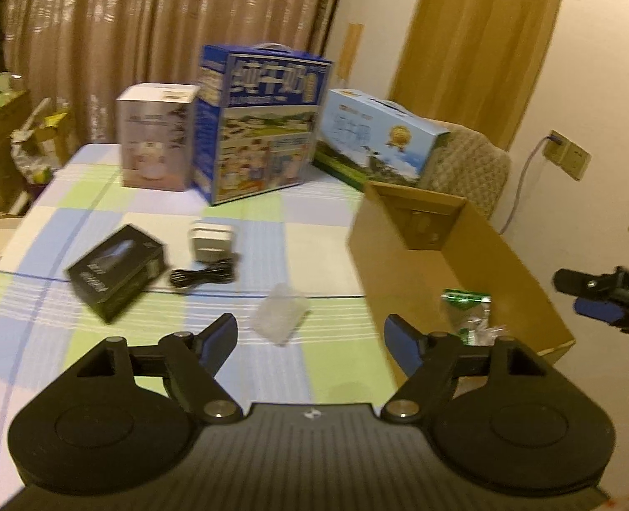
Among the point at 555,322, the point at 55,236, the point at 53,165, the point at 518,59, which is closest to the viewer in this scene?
the point at 555,322

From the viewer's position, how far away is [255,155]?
538 millimetres

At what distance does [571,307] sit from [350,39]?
1125mm

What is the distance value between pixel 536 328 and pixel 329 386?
30.6 centimetres

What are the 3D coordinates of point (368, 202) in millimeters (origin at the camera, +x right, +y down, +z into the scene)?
(82, -81, 467)

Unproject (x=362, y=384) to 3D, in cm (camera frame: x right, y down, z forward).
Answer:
(5.8, 15.6, 35.2)

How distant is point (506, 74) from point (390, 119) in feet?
1.659

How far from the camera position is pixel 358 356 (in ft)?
1.260

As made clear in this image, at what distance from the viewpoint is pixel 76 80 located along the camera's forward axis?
3.478ft

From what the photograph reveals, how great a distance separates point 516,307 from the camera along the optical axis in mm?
403

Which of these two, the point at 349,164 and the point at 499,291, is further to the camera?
the point at 349,164

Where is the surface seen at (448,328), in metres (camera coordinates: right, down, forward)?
(0.124, 0.069, 0.266)

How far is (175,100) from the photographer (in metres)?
0.440

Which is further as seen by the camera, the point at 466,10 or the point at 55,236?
the point at 466,10

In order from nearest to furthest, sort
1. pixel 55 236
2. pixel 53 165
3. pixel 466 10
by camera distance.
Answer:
pixel 55 236, pixel 466 10, pixel 53 165

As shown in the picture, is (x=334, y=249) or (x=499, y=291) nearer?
(x=499, y=291)

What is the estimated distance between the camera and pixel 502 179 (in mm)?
890

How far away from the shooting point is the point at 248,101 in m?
0.451

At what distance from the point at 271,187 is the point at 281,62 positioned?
256 mm

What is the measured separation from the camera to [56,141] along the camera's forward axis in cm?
75.8

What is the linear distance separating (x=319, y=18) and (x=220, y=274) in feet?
4.432

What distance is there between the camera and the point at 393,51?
67.4 cm

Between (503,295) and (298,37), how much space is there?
134.7 centimetres
